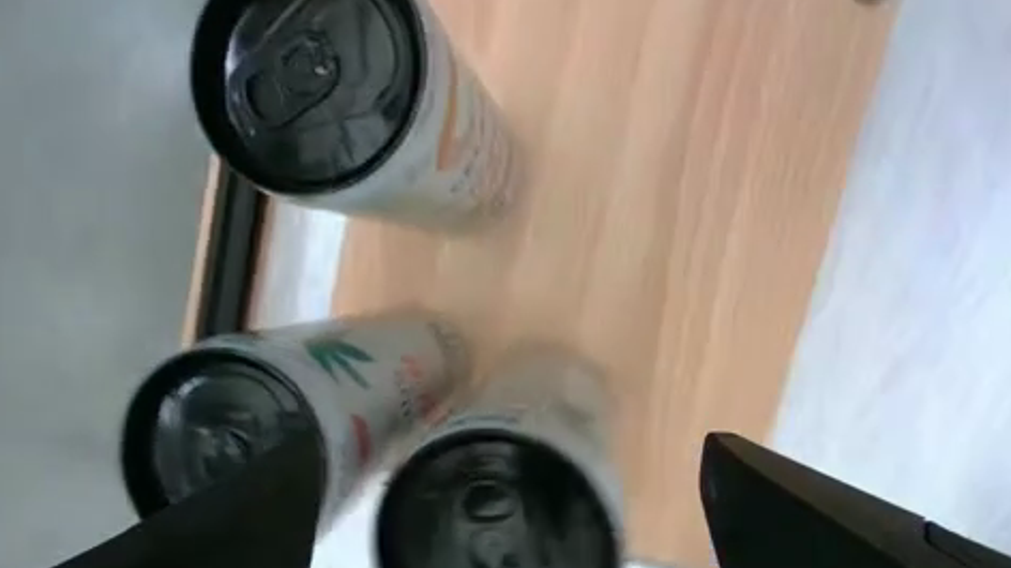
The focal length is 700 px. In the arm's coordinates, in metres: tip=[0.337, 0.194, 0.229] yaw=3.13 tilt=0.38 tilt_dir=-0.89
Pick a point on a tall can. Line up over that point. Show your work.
Tall can: at (504, 502)
Spot straight below the gripper: (538, 415)
Error right in the picture ≈ -0.006 m
Error up in the picture ≈ -0.018 m
Picture right, in the arm's axes = (cos(yaw), sin(yaw)) = (cos(3.13), sin(3.13)) = (-1.000, 0.012)
Picture up, in the arm's axes = (-sin(yaw), cos(yaw)) = (-0.012, -1.000)
Move = error right · picture right + error up · picture up = -0.006 · (-1.000, 0.012) + (-0.018) · (-0.012, -1.000) = (0.006, 0.018) m
Goal = tip + move = (0.337, 0.194) + (0.006, 0.018) = (0.343, 0.212) m
Length of the move = √(0.006² + 0.018²) = 0.019 m
Lined up already (within 0.02 m)? 0.019 < 0.02, so yes
